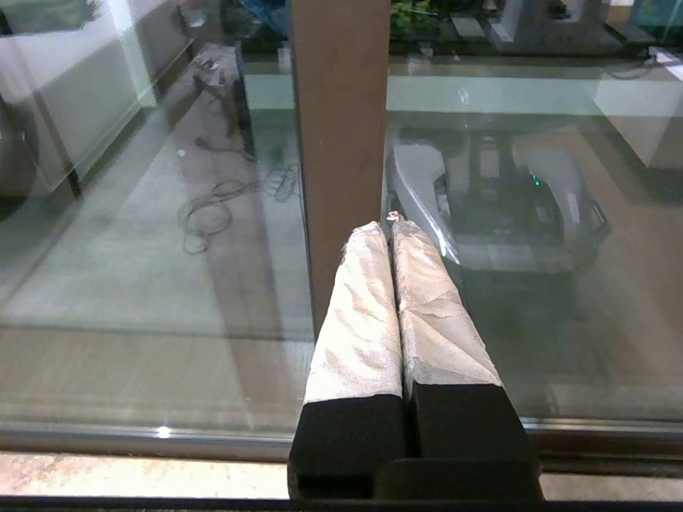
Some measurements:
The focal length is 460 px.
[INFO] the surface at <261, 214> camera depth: 0.567 m
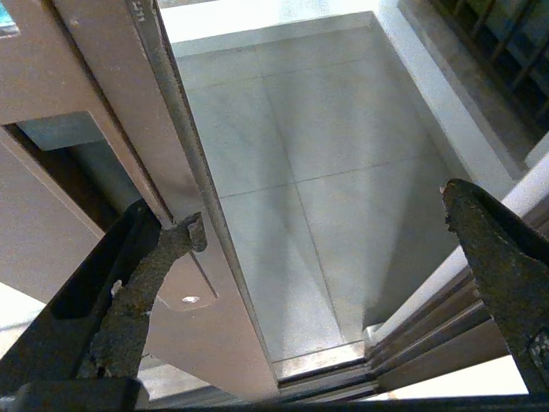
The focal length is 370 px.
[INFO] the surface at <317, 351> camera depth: 1.086 m
